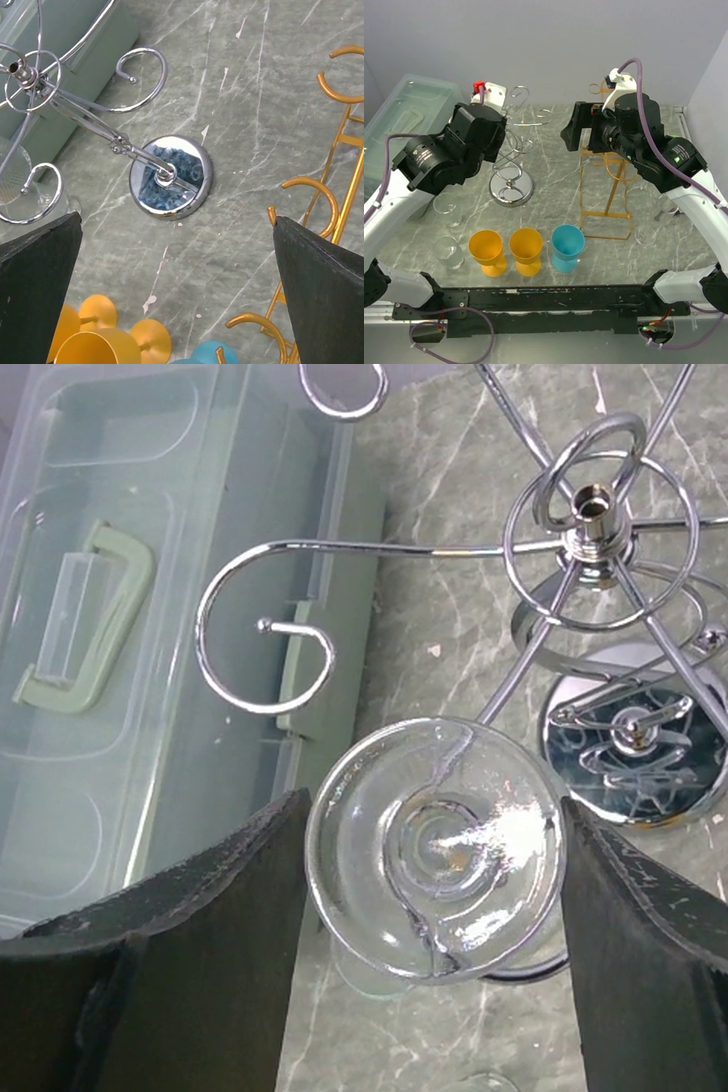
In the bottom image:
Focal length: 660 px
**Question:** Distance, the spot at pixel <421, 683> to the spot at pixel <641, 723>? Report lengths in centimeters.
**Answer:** ~18.5 cm

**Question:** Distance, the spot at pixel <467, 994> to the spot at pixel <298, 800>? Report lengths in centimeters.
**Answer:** ~40.2 cm

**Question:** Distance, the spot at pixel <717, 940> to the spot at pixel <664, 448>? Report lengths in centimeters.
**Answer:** ~54.8 cm

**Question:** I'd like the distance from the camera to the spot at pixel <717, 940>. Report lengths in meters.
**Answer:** ~0.066 m

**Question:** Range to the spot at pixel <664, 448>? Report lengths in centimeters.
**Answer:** ~50.5 cm

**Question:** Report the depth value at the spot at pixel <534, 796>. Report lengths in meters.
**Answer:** ~0.136 m

